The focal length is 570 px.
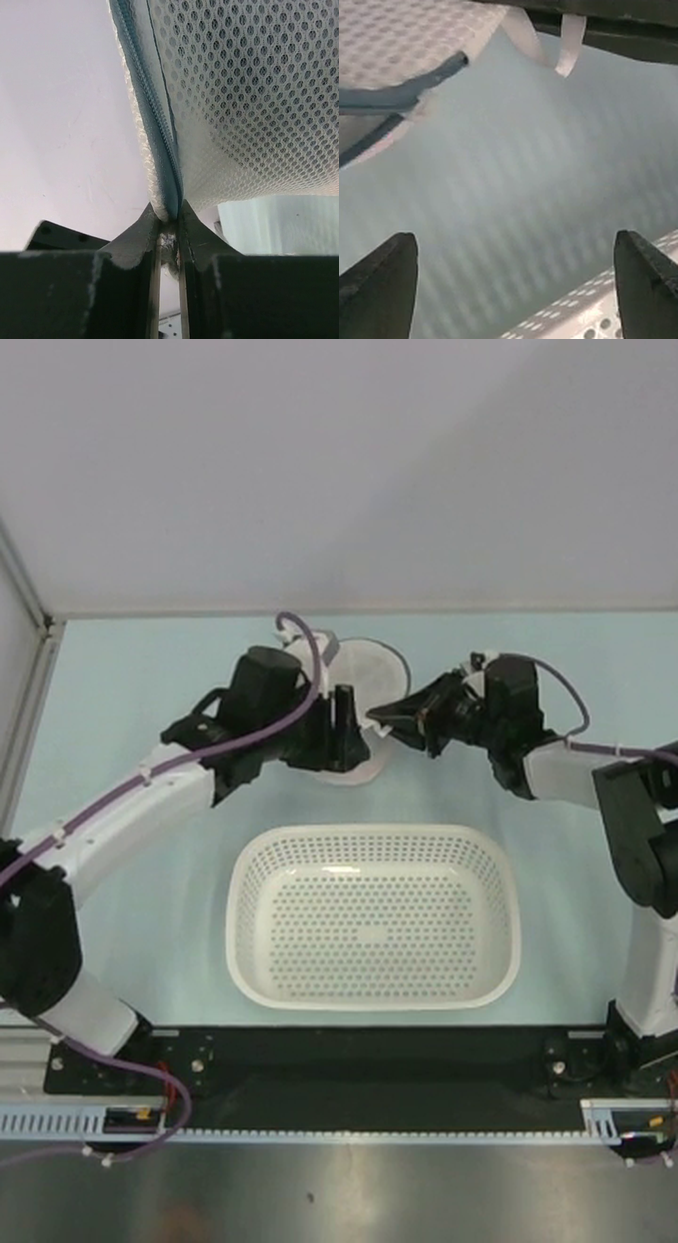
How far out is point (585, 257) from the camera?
13.27 inches

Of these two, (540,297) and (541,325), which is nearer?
(541,325)

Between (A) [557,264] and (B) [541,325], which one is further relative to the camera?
(A) [557,264]

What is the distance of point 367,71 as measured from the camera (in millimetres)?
153

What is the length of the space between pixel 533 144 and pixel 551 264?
0.069 m

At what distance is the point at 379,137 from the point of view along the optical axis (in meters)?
0.163

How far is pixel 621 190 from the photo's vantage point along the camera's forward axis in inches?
13.67

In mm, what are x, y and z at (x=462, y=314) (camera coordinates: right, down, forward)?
(-25, 77, 307)

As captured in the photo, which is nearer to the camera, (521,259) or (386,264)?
(386,264)

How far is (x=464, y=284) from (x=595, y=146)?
0.111m

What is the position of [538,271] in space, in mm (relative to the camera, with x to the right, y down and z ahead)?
(17, 57, 325)

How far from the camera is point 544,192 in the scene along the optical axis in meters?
0.327

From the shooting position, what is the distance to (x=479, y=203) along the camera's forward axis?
312 mm

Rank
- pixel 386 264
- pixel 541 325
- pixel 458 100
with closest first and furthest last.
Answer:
1. pixel 386 264
2. pixel 541 325
3. pixel 458 100

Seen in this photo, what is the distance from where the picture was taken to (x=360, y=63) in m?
0.152

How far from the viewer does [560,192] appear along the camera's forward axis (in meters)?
0.331

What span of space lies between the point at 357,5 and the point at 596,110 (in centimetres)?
21.2

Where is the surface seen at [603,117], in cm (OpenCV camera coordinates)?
(5.6, -3.2, 34.3)

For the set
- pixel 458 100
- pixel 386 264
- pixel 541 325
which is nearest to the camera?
pixel 386 264

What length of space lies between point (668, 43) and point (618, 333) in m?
0.219

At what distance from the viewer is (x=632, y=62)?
0.351 metres

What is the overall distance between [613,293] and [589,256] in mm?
89
